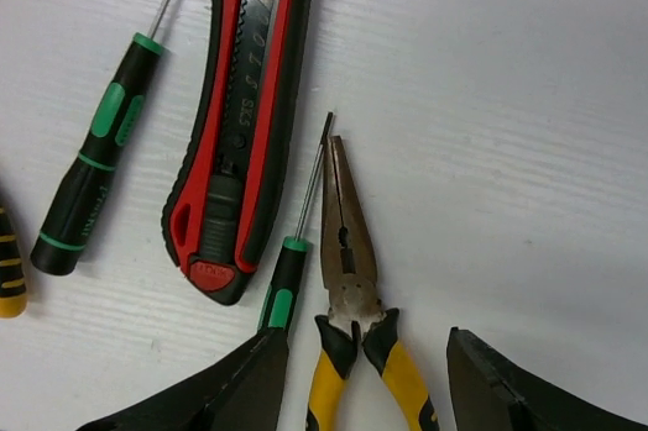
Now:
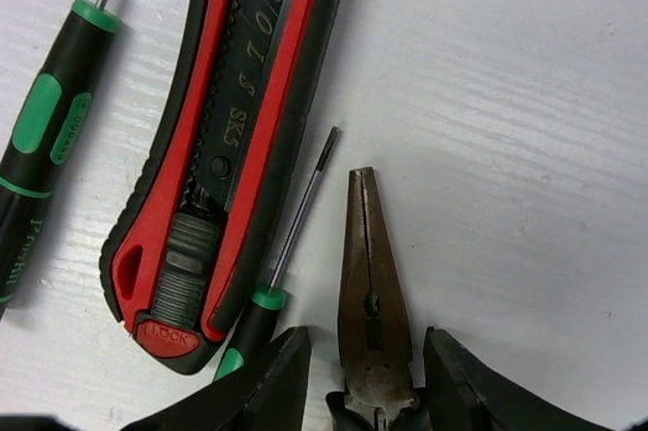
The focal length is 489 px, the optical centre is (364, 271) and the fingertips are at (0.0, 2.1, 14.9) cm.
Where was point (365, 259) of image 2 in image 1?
[337, 202]
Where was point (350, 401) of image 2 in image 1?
[332, 317]
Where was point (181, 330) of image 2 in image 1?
[221, 265]
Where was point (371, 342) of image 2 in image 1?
[346, 267]
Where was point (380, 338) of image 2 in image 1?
[352, 264]
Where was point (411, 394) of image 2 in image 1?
[378, 309]
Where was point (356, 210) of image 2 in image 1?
[329, 165]
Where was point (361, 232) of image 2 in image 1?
[333, 181]
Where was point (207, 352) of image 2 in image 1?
[241, 282]
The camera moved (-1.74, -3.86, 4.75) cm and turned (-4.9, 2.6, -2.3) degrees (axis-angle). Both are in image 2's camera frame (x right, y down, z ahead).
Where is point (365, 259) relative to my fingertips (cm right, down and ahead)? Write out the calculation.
In image 1: (337, 202)
Lens distortion: small
With the camera's turn undone = (337, 202) rotated by (4.9, -2.6, 2.3) degrees = (318, 157)
Shift in y = 157 − 259 = -102 px
Pixels from centre = 157 − 271 = -114 px
Depth = (focal length × move down − pixels from centre × move ahead) ÷ shift = (489 × (-3.86) − (-114) × 4.75) ÷ (-102) = (-1887.54 − (-541.5)) ÷ (-102) = -1346.04 ÷ (-102) = 13.2 cm
Right of the camera = (x − centre x) × depth ÷ focal length = (365 − 364) × 13.2 ÷ 489 = 0.0 cm
Down from the camera = (y − centre y) × depth ÷ focal length = (259 − 271) × 13.2 ÷ 489 = -0.3 cm
Offset = (right, down, depth) − fingertips = (0.0, -0.3, 13.2) − (0.0, 2.1, 14.9) = (0.0, -2.4, -1.7) cm
Between the fingers? no
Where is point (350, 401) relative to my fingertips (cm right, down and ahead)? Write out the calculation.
In image 1: (332, 317)
Lens distortion: small
With the camera's turn undone = (332, 317) rotated by (4.9, -2.6, 2.3) degrees = (309, 273)
Shift in y = 273 − 401 = -128 px
Pixels from centre = 273 − 271 = 2 px
Depth = (focal length × move down − pixels from centre × move ahead) ÷ shift = (489 × (-3.86) − 2 × 4.75) ÷ (-128) = (-1887.54 − 9.5) ÷ (-128) = -1897.04 ÷ (-128) = 14.8 cm
Right of the camera = (x − centre x) × depth ÷ focal length = (350 − 364) × 14.8 ÷ 489 = -0.4 cm
Down from the camera = (y − centre y) × depth ÷ focal length = (401 − 271) × 14.8 ÷ 489 = 3.9 cm
Offset = (right, down, depth) − fingertips = (-0.4, 3.9, 14.8) − (0.0, 2.1, 14.9) = (-0.4, 1.8, -0.1) cm
Between the fingers? maybe
